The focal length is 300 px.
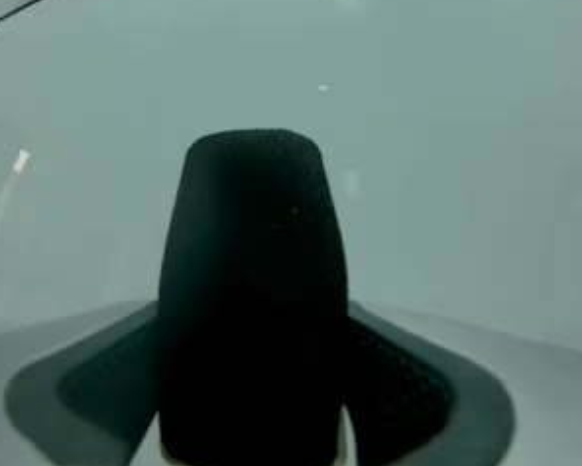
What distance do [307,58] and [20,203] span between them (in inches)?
11.55

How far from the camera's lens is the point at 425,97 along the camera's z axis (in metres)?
0.174

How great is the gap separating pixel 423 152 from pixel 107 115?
0.835ft

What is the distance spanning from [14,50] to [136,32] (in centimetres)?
31.2

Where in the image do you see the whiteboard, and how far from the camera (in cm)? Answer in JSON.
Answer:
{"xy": [437, 128], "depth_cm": 16.9}

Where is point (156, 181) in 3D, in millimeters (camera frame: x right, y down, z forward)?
(-94, -33, 193)

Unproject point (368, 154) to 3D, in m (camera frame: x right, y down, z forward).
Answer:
(0.047, -0.045, 0.173)

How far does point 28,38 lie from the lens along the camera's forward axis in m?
0.299

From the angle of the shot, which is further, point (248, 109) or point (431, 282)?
point (248, 109)

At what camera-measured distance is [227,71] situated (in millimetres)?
204

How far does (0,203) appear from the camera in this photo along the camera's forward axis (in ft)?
0.727

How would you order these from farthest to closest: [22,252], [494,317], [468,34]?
[22,252], [468,34], [494,317]

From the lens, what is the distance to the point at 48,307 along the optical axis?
0.614 feet

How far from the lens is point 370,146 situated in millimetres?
174

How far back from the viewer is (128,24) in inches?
9.65

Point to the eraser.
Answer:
(248, 305)

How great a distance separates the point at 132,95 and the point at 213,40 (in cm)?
8.8

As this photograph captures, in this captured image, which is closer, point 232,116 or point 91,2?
point 232,116

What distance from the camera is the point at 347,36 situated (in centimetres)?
19.3
